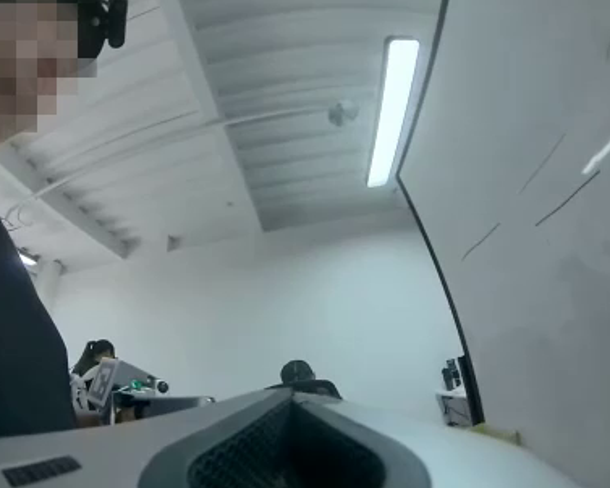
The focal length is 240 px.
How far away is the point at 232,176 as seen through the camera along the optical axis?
2.187 m

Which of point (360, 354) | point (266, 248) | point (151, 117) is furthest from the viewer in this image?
point (266, 248)

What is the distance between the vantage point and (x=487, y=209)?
0.447 meters

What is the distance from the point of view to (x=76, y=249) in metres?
2.559

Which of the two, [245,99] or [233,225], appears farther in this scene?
[233,225]

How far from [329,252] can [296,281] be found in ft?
1.734

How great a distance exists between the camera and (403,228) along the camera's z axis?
302.6cm

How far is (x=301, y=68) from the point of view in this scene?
63.59 inches

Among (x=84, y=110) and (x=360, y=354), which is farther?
(x=360, y=354)

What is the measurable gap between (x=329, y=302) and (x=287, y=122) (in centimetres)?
182.1

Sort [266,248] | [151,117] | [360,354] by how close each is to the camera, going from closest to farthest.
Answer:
[151,117], [360,354], [266,248]

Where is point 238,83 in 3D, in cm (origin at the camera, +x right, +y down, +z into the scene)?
(-47.3, -120.2, 162.4)

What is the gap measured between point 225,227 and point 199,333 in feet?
4.450

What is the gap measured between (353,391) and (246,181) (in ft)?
7.820

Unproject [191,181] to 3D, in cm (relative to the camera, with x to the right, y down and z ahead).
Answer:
(-113.4, -64.7, 231.1)

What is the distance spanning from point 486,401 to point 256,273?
100.08 inches

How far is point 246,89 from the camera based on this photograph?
1685 millimetres

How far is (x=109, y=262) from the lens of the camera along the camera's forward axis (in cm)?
295.7

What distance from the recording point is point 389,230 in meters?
3.023

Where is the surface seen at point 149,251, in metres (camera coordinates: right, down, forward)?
(-2.137, 0.068, 3.009)

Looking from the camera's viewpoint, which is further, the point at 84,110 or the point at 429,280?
the point at 429,280

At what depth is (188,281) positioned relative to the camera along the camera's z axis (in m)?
2.759

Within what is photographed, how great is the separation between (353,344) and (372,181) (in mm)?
1594
